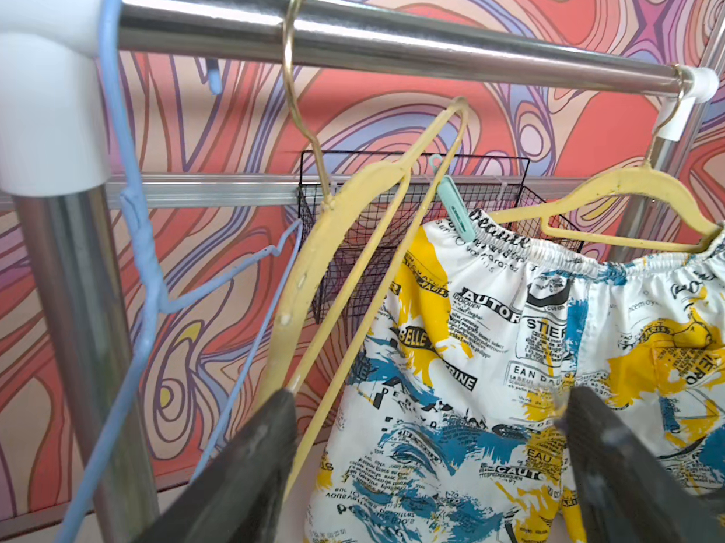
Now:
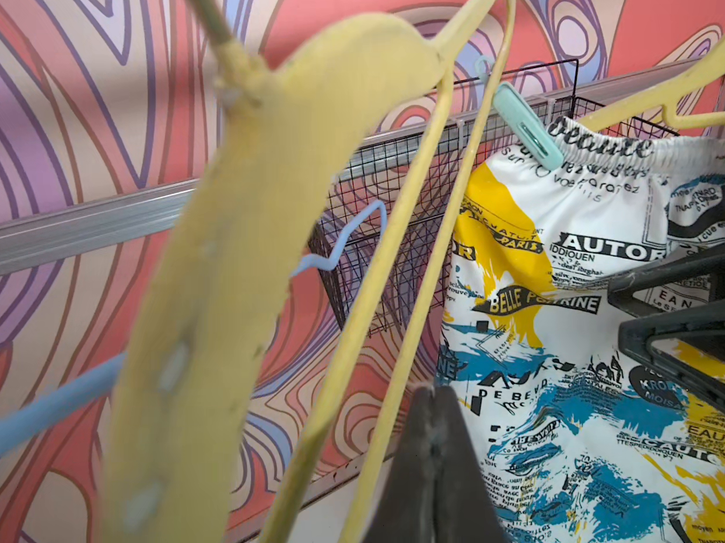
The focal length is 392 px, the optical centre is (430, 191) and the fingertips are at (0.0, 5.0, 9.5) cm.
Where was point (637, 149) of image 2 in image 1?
[521, 242]
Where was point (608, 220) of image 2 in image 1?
[494, 286]
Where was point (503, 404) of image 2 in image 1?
[398, 401]
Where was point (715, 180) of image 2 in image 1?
[564, 274]
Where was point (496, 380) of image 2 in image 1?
[396, 384]
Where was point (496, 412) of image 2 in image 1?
[392, 407]
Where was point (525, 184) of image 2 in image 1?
[447, 247]
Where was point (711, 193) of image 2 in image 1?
[560, 282]
